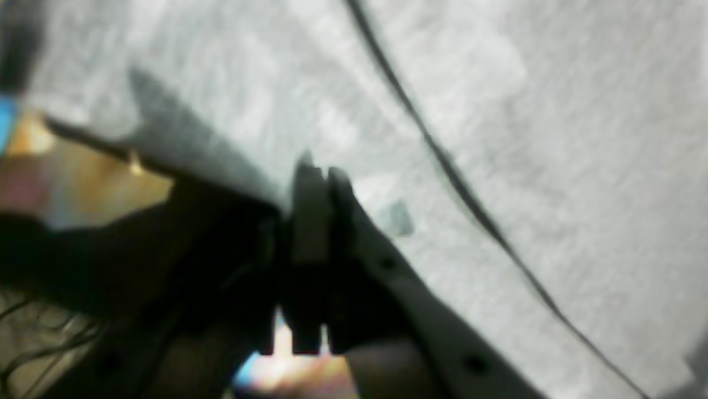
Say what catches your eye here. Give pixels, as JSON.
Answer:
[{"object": "grey T-shirt", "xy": [504, 90]}]

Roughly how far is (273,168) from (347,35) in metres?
0.039

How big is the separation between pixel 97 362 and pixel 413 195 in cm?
10.6

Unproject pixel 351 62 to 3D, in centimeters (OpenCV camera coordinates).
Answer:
(-0.1, -3.6, 11.9)

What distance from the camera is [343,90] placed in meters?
0.120

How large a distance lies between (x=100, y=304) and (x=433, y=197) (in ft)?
0.342

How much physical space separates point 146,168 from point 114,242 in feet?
0.065

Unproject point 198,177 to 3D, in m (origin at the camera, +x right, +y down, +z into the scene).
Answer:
(-0.039, -0.006, 0.106)

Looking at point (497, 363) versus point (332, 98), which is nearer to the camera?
point (497, 363)

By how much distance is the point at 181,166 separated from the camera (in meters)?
0.103

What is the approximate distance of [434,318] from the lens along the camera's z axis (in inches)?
2.86

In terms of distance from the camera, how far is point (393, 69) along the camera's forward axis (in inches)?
4.95

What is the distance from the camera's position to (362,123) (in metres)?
0.127

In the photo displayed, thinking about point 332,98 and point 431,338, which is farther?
point 332,98

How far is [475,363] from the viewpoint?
65 mm

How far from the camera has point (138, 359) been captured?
5.8cm

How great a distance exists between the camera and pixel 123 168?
0.096 meters
